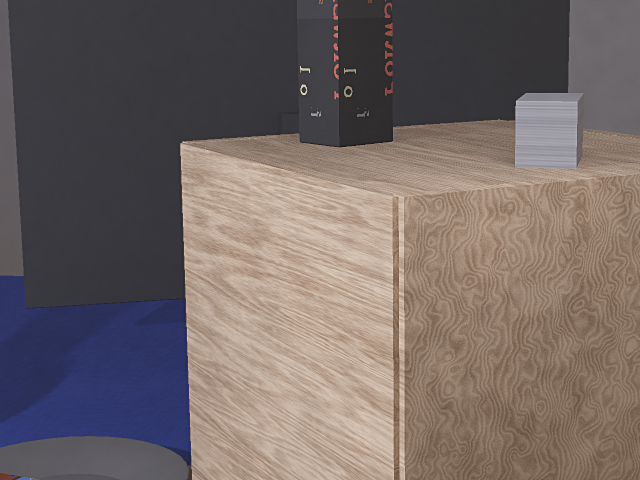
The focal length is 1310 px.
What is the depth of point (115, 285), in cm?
134.3
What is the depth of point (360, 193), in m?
0.668
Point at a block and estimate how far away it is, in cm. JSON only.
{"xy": [549, 130], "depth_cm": 73.0}
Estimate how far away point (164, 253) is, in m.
1.348
